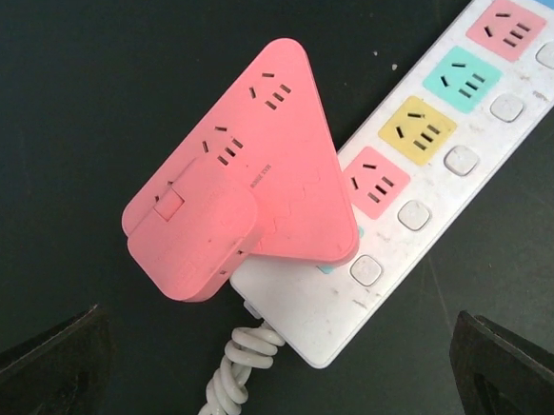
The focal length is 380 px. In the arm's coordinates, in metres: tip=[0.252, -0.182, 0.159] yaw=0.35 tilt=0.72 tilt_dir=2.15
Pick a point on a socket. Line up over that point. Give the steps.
Socket: at (417, 130)
Going straight down, the gripper lands at: (325, 317)
Offset right in the picture ≈ 0.058 m
Offset up in the picture ≈ 0.107 m
Picture right, in the arm's axes = (cos(yaw), sin(yaw)) = (cos(0.35), sin(0.35)) = (0.939, 0.343)
Picture up, in the arm's axes = (-sin(yaw), cos(yaw)) = (-0.343, 0.939)
Move = offset right * picture right + offset up * picture up = 0.058 * (0.939, 0.343) + 0.107 * (-0.343, 0.939) = (0.018, 0.120) m
New position = tip + move = (0.252, -0.182) + (0.018, 0.120) = (0.270, -0.062) m
Length of the move = sqrt(0.018^2 + 0.120^2) = 0.121 m
Already lined up (within 0.02 m)? 0.121 >= 0.02, so no
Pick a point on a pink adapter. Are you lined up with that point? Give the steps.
Pink adapter: at (263, 141)
Going straight down, the gripper lands at: (325, 317)
Offset right in the picture ≈ -0.029 m
Offset up in the picture ≈ 0.096 m
Picture right, in the arm's axes = (cos(yaw), sin(yaw)) = (cos(0.35), sin(0.35)) = (0.939, 0.343)
Picture up, in the arm's axes = (-sin(yaw), cos(yaw)) = (-0.343, 0.939)
Move = offset right * picture right + offset up * picture up = -0.029 * (0.939, 0.343) + 0.096 * (-0.343, 0.939) = (-0.060, 0.080) m
New position = tip + move = (0.252, -0.182) + (-0.060, 0.080) = (0.192, -0.102) m
Length of the move = sqrt((-0.060)^2 + 0.080^2) = 0.100 m
Lined up (within 0.02 m)? 0.100 >= 0.02, so no
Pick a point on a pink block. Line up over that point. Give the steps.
Pink block: at (508, 27)
Going straight down, the gripper lands at: (325, 317)
Offset right in the picture ≈ 0.116 m
Offset up in the picture ≈ 0.170 m
Picture right, in the arm's axes = (cos(yaw), sin(yaw)) = (cos(0.35), sin(0.35)) = (0.939, 0.343)
Picture up, in the arm's axes = (-sin(yaw), cos(yaw)) = (-0.343, 0.939)
Move = offset right * picture right + offset up * picture up = 0.116 * (0.939, 0.343) + 0.170 * (-0.343, 0.939) = (0.051, 0.199) m
New position = tip + move = (0.252, -0.182) + (0.051, 0.199) = (0.303, 0.017) m
Length of the move = sqrt(0.051^2 + 0.199^2) = 0.205 m
Already lined up (within 0.02 m)? 0.205 >= 0.02, so no
